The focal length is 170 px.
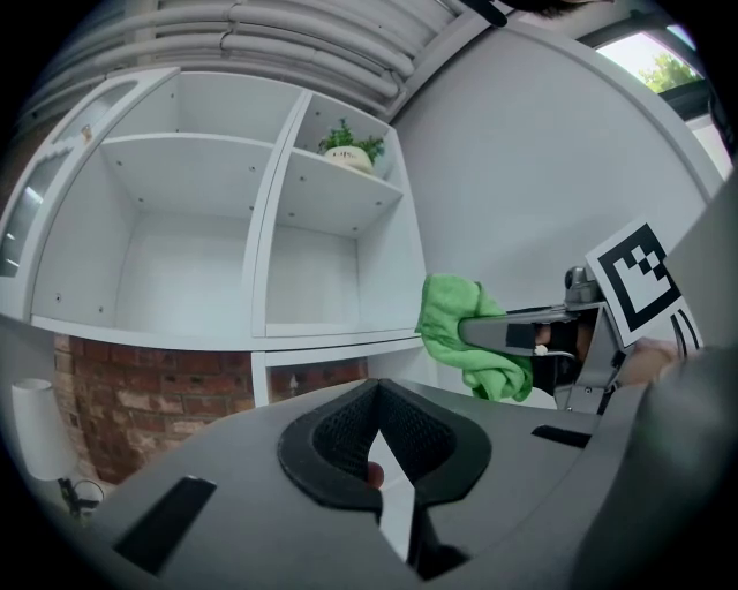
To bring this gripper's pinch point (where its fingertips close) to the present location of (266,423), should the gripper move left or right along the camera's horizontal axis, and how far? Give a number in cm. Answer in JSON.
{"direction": "left", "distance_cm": 5.2}

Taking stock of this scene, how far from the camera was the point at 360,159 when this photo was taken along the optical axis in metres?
0.309

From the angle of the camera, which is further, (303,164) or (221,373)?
(221,373)

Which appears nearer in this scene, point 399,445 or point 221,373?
point 399,445

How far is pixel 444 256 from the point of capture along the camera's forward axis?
676mm

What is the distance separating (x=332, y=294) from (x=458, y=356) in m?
0.393

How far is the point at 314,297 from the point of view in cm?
45.5

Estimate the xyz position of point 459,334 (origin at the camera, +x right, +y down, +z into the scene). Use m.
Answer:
(0.090, 0.042, 0.168)

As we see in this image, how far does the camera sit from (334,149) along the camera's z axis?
0.314 m

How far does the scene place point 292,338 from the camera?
0.640 ft

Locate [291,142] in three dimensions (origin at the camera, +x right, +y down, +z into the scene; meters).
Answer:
(-0.150, -0.278, 0.240)

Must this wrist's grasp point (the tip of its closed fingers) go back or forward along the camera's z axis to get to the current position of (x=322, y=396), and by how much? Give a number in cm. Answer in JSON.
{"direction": "back", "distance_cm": 2.9}

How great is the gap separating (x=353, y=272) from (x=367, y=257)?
0.071m

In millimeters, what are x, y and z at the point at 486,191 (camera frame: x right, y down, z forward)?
(415, -377, 520)

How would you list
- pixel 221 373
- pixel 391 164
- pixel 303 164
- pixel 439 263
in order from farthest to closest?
pixel 439 263, pixel 391 164, pixel 221 373, pixel 303 164

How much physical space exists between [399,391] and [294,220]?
0.480 metres

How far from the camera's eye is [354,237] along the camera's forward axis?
1.812 feet

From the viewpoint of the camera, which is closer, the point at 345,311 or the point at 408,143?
the point at 345,311

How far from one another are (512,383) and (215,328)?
0.525 m

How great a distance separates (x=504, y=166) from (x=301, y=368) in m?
0.949

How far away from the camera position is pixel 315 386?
46.3cm

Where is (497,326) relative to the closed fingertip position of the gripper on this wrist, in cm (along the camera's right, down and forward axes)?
(9.8, -2.6, 1.9)

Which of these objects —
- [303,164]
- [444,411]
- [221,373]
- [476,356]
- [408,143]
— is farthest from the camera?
[408,143]

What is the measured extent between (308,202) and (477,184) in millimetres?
614

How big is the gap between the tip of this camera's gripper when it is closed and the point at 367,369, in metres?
0.493

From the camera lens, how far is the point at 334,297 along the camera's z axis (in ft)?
1.604

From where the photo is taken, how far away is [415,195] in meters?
0.806
